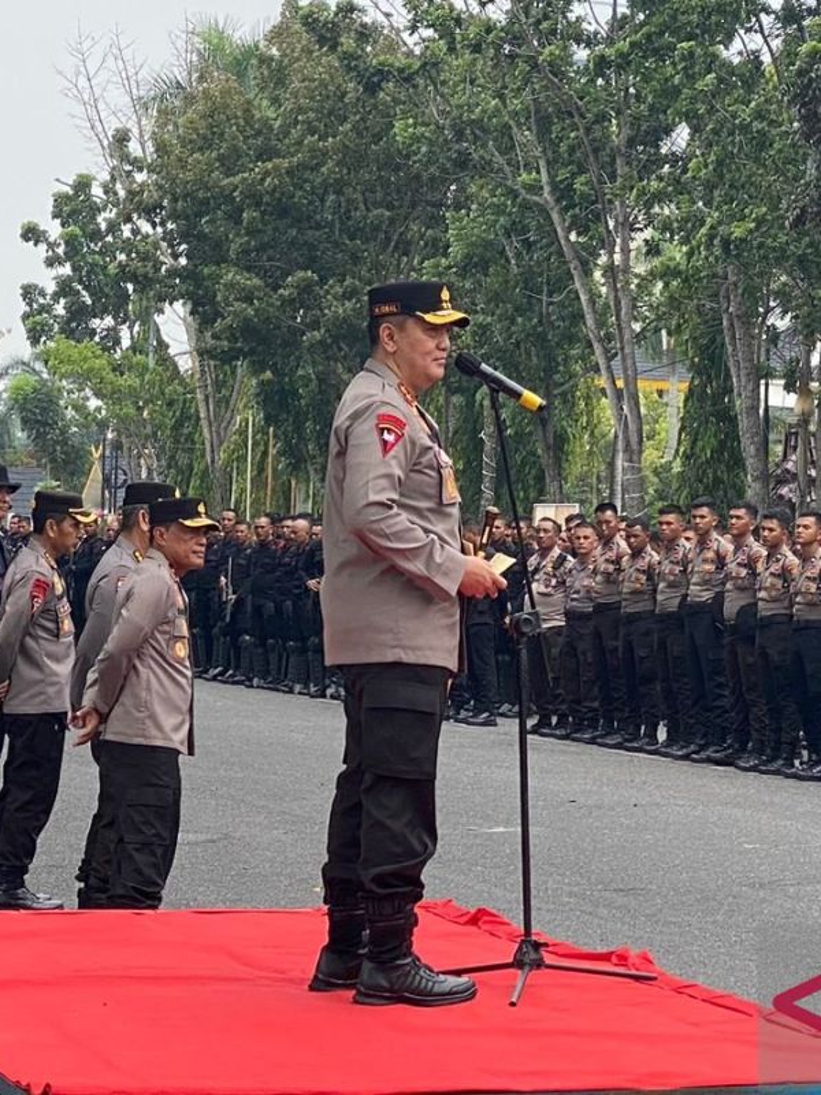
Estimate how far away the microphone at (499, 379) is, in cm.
678.1
